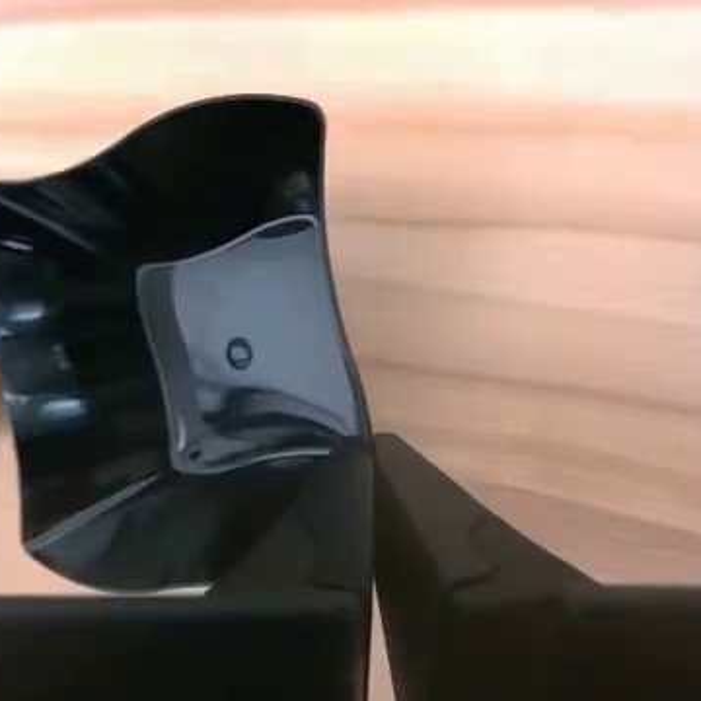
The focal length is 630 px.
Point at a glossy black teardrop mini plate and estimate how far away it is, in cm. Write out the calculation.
Pixel: (168, 347)
Edges: (1, 372), (340, 322)
Span in the image = sqrt((340 - 1)^2 + (372 - 322)^2) = 343 px
Real span ≈ 8.4 cm
Distance = focal length * real span / span in the image = 630 * 8.4 / 343 = 15.4 cm
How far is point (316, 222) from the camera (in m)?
0.142
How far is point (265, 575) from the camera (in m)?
0.060
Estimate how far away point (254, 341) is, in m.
0.154
